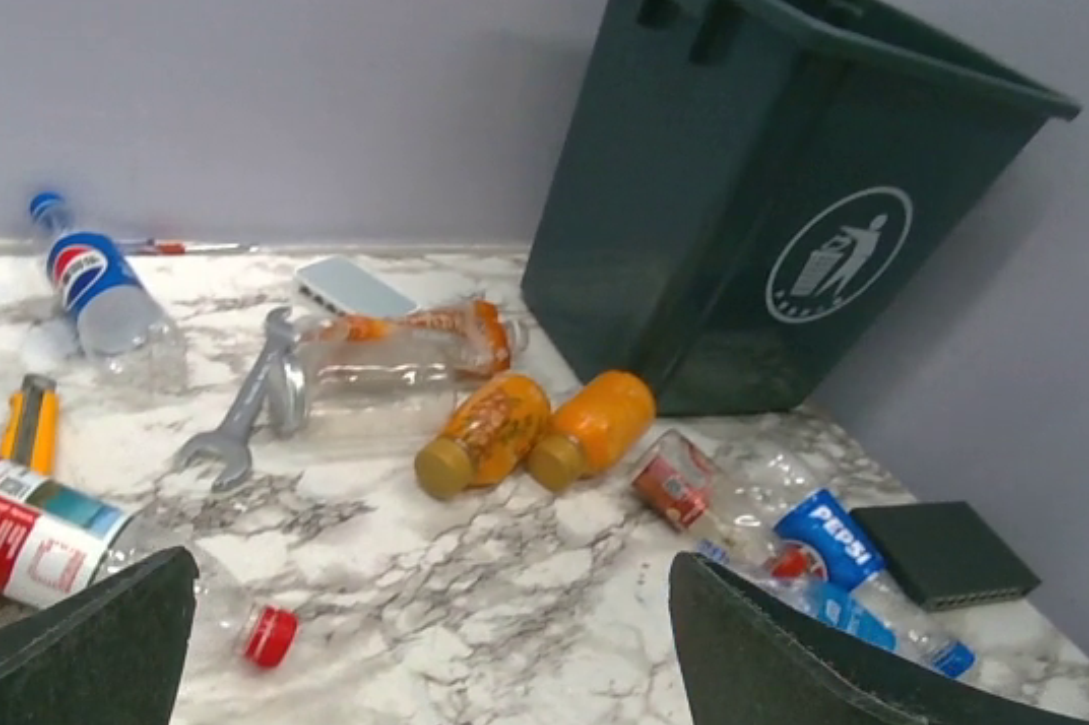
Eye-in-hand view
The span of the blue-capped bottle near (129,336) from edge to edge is 0.055m.
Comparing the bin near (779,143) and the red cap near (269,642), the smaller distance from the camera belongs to the red cap.
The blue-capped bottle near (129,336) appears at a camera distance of 0.553m.
